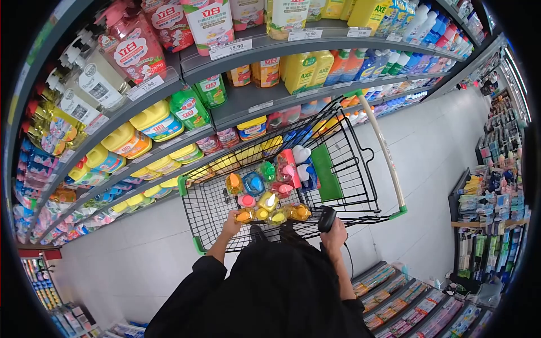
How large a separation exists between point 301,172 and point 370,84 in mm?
635

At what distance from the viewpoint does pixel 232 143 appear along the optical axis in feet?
3.089

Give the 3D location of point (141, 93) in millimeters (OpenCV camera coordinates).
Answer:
(-309, -172, 296)

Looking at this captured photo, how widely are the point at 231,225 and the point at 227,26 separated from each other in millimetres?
679

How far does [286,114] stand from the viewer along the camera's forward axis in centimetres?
88.7

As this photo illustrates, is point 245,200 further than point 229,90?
Yes

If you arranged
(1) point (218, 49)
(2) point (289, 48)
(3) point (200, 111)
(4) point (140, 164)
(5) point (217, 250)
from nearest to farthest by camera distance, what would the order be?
(1) point (218, 49), (2) point (289, 48), (5) point (217, 250), (3) point (200, 111), (4) point (140, 164)

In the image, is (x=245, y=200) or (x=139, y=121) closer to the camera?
(x=139, y=121)

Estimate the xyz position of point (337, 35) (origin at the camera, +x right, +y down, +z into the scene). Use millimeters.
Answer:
(191, -377, 368)

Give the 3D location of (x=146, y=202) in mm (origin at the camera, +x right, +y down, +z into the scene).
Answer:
(-1060, 311, 1167)

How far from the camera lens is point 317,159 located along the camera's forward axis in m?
0.834

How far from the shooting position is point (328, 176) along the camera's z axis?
0.785 metres

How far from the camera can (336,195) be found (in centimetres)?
75.8

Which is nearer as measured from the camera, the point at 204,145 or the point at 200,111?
the point at 200,111

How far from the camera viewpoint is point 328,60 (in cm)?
51.6

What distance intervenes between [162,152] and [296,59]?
0.634 meters

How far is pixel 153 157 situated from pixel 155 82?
449 mm

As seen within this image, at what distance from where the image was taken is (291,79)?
0.609 meters

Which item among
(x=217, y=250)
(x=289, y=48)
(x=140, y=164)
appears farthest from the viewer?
(x=140, y=164)

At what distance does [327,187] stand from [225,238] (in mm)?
518

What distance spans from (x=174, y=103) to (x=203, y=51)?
219mm

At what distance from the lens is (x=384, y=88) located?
3.187 feet

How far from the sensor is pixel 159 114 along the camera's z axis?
463 millimetres
